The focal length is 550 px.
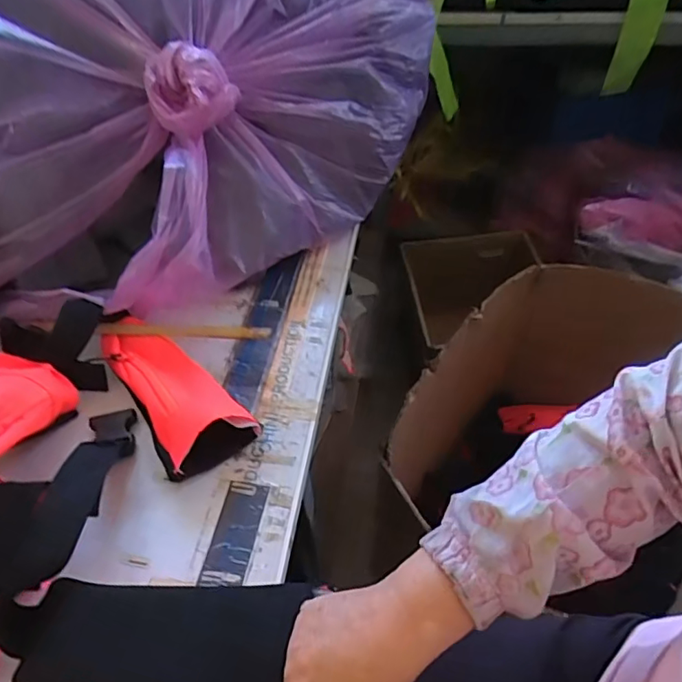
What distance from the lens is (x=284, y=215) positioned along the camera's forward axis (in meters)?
0.642

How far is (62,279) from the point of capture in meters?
0.665

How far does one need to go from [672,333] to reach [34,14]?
1233 mm

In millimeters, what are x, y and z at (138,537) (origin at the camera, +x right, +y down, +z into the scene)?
(-186, 180, 482)

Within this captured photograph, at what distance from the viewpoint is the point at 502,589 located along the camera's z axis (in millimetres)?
321

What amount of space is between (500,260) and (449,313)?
239 mm

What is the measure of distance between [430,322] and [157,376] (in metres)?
1.210

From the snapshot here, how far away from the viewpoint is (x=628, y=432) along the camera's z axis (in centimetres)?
32.5

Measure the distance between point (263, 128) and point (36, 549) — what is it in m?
0.502

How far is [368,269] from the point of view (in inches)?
58.37

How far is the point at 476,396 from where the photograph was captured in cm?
119.4

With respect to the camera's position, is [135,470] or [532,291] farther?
[532,291]

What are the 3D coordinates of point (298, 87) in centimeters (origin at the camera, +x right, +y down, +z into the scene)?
(-5.2, -30.1, 67.5)

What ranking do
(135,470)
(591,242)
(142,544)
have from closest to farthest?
1. (142,544)
2. (135,470)
3. (591,242)

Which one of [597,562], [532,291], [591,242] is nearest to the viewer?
[597,562]

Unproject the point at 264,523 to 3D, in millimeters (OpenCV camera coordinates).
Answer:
(-70, 167, 486)

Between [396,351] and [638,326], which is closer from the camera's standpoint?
[638,326]

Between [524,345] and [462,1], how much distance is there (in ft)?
2.944

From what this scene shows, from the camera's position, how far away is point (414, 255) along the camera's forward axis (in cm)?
147.3

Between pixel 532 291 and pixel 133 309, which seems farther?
pixel 532 291

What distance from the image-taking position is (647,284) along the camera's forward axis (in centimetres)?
109.7

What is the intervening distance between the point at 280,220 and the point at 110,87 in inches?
9.59

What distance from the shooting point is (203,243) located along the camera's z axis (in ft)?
1.939
